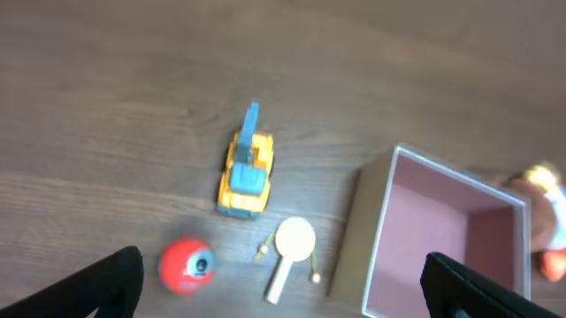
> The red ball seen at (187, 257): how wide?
5.3 centimeters
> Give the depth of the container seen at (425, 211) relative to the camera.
43.2 centimeters
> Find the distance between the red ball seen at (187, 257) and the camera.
28.6 centimeters
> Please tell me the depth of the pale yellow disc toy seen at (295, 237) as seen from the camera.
36.6 centimeters
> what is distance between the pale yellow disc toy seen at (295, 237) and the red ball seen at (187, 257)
13.7 centimeters
